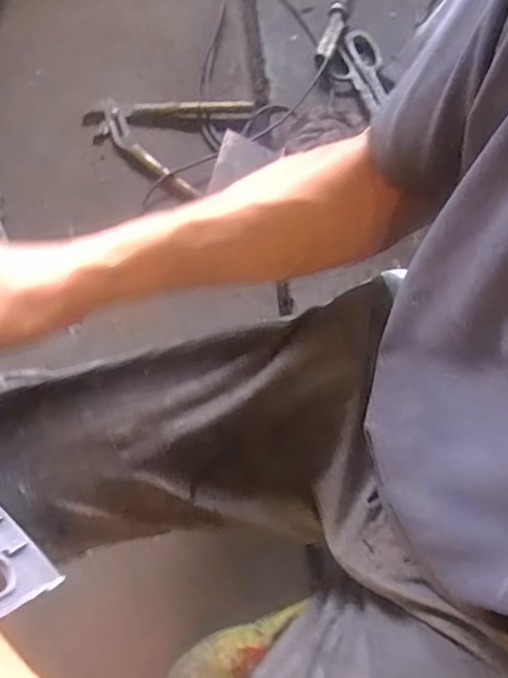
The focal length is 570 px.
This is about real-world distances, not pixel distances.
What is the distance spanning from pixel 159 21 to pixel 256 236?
0.691m

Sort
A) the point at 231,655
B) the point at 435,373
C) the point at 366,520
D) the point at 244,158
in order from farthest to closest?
the point at 244,158 > the point at 231,655 > the point at 366,520 > the point at 435,373

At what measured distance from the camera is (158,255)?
0.336m

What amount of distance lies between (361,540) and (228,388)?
14.4 cm

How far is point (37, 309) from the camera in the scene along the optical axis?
0.305 m

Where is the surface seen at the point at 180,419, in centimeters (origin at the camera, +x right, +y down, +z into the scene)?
(-4.7, 5.1, 35.9)

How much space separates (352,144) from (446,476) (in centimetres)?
22.0

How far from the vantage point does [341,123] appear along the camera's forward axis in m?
0.836

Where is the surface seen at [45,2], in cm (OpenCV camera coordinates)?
(-31.4, -50.7, 85.2)

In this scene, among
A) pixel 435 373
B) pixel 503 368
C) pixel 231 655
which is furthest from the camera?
pixel 231 655

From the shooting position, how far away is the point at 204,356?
38.4 cm

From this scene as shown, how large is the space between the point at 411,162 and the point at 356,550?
25.8 centimetres

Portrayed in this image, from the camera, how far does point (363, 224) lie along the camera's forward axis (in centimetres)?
37.6

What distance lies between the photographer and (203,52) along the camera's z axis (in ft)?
2.932

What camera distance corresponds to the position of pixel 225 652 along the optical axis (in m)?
0.636

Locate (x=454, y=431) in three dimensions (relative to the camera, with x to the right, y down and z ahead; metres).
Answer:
(0.115, 0.053, 0.333)

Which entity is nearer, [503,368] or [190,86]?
[503,368]

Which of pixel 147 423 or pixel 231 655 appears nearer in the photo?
pixel 147 423

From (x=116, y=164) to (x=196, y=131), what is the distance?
0.417ft

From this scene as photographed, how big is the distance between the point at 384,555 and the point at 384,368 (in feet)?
0.413

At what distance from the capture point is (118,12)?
2.879 feet

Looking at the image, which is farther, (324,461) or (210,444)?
(324,461)

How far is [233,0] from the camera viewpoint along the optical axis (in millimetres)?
877
